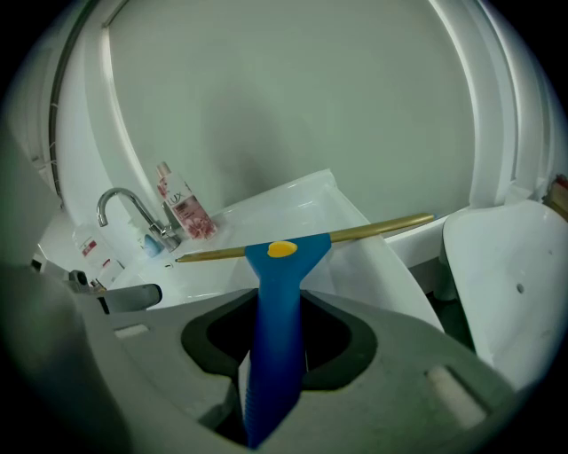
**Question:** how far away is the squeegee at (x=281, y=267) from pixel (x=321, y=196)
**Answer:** 21.2 cm.

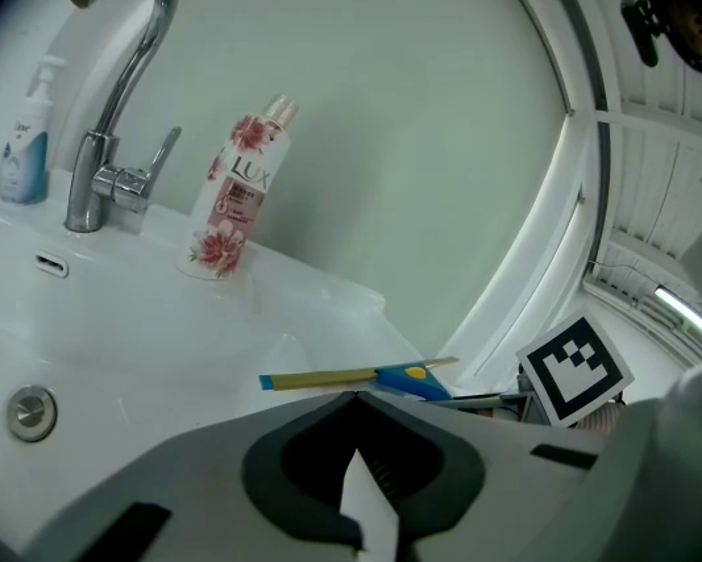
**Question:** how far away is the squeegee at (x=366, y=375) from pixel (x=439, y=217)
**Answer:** 55.4 cm.

